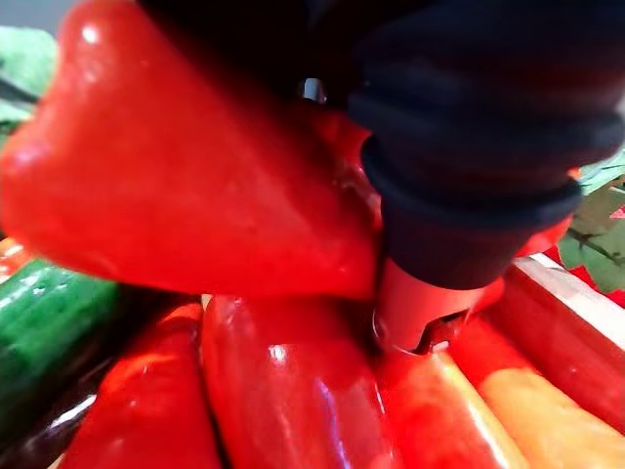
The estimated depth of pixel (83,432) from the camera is 6.7 cm.
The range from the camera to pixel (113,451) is 6.0 cm.
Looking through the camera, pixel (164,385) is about 7.3 cm away.
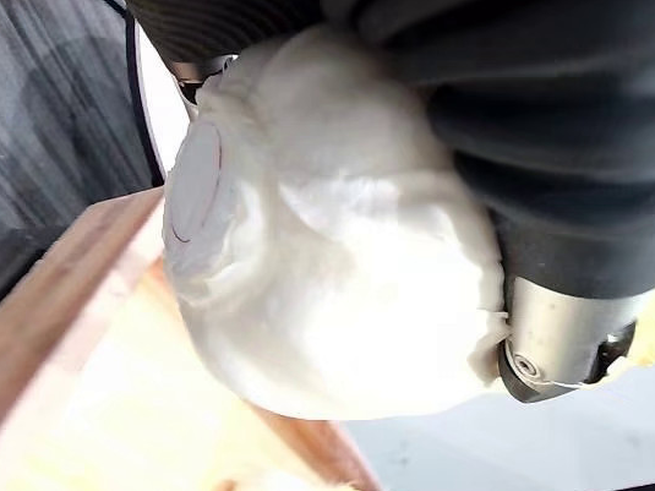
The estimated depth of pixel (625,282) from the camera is 6.7 cm.
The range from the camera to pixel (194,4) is 8.0 cm.
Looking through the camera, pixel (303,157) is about 7.5 cm away.
